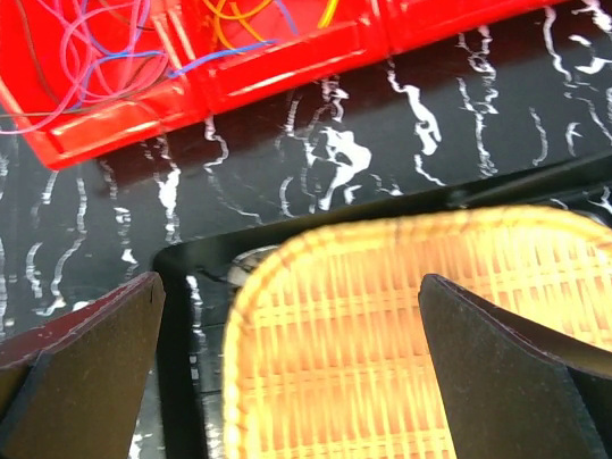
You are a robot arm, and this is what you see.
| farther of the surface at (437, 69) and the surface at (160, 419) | The surface at (437, 69) |
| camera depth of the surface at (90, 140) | 29.1 centimeters |
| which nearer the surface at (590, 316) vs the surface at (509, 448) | The surface at (509, 448) |
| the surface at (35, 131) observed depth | 28.1 centimeters |
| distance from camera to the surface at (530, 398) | 8.2 centimeters |
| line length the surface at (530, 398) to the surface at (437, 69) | 26.0 centimeters |
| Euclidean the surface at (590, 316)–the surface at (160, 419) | 19.1 centimeters |
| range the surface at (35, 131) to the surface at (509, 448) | 30.8 centimeters |
